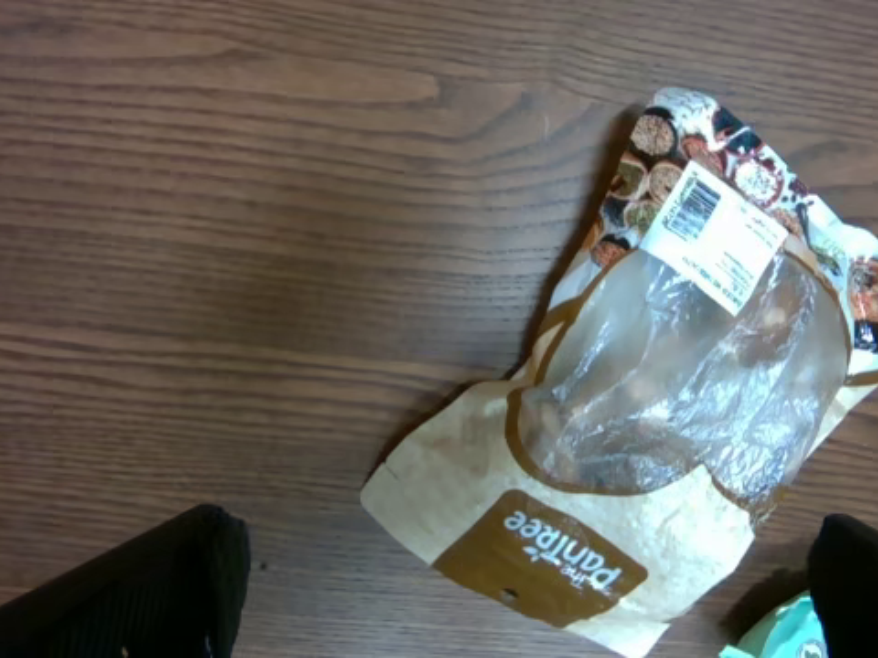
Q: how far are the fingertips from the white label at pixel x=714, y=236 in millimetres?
155 millimeters
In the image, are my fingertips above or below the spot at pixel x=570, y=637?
above
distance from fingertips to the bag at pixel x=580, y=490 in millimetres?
130 millimeters
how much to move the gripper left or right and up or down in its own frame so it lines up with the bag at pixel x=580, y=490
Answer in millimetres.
right 22 millimeters, then down 79 millimeters
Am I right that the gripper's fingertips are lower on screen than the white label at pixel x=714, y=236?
yes
